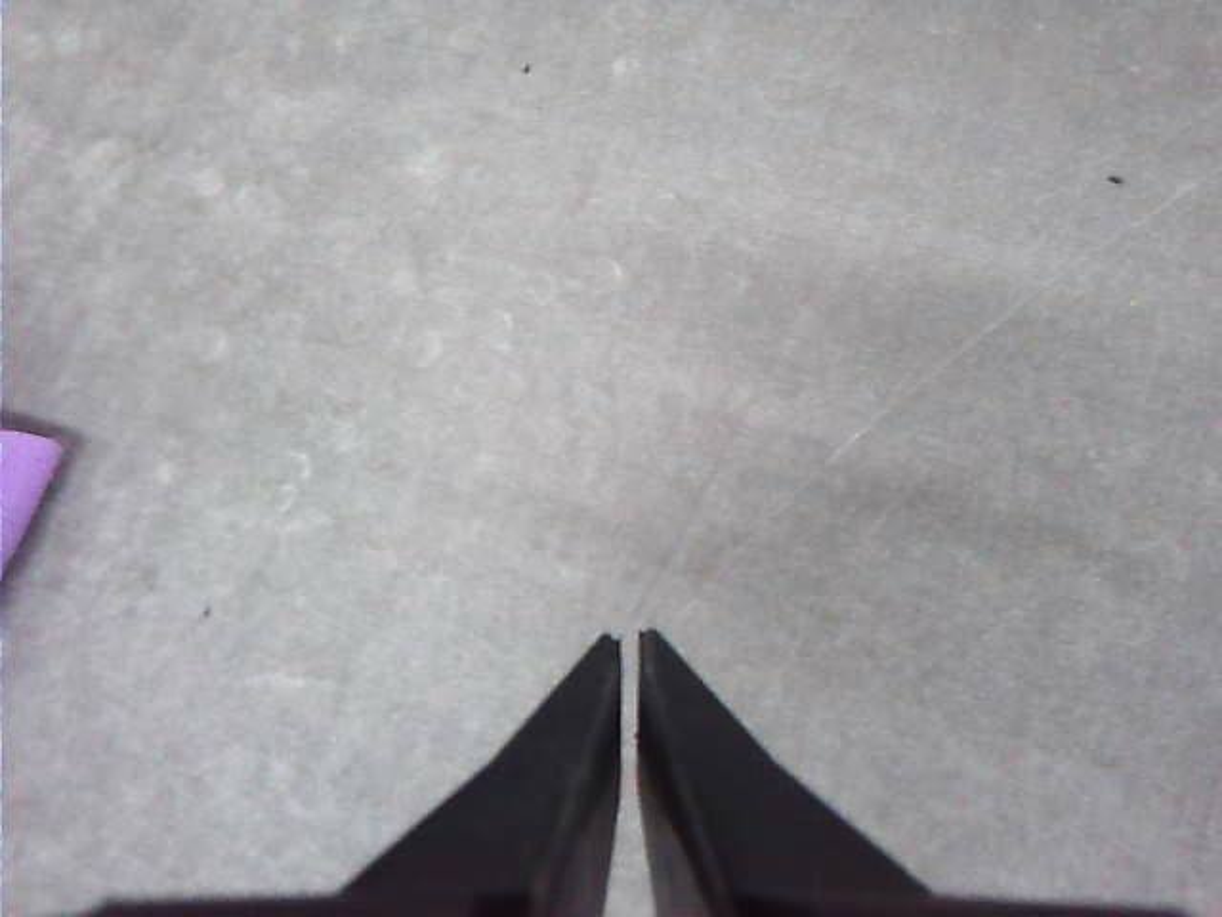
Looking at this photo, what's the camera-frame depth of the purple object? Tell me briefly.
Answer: Depth: 0.305 metres.
